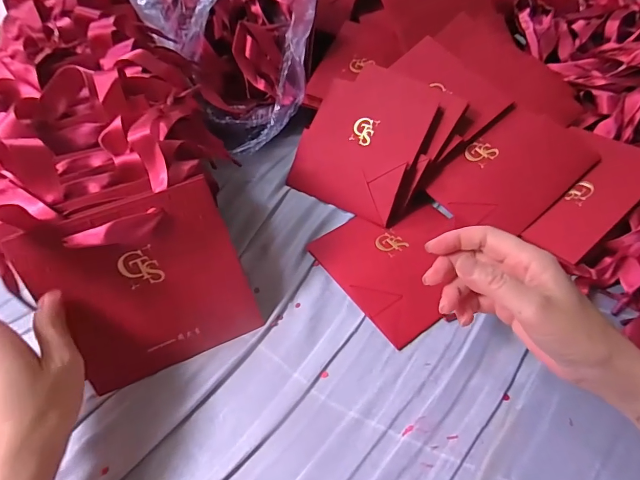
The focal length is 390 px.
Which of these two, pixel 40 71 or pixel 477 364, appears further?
pixel 40 71

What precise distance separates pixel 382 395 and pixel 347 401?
0.092ft

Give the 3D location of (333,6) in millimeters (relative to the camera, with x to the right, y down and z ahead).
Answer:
(20, -328, 551)

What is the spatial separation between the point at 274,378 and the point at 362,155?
24.4 centimetres

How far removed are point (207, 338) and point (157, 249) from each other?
0.288 ft

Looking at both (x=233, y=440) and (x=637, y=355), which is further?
(x=233, y=440)

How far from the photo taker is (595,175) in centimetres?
35.8

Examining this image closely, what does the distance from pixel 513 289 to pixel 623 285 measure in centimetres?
16.6

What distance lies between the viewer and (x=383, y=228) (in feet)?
1.324

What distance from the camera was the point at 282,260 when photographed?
15.63 inches

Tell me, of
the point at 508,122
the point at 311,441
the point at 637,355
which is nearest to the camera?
the point at 637,355

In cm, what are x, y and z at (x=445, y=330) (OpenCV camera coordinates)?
(10.9, 7.8, 33.0)

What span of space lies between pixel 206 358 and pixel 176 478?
0.290 ft

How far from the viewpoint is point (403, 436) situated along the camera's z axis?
28.2 cm

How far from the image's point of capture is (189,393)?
1.066 feet

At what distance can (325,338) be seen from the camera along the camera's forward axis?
33.8cm

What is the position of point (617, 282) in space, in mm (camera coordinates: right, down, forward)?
(267, 38, 331)

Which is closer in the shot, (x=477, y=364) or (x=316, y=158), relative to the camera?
(x=477, y=364)

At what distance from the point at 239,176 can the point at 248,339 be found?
21.9 centimetres

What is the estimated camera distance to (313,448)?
0.939ft

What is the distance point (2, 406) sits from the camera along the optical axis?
9.61 inches

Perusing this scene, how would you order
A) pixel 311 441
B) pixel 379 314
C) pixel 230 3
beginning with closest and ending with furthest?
pixel 311 441 < pixel 379 314 < pixel 230 3

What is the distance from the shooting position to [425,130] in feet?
1.301
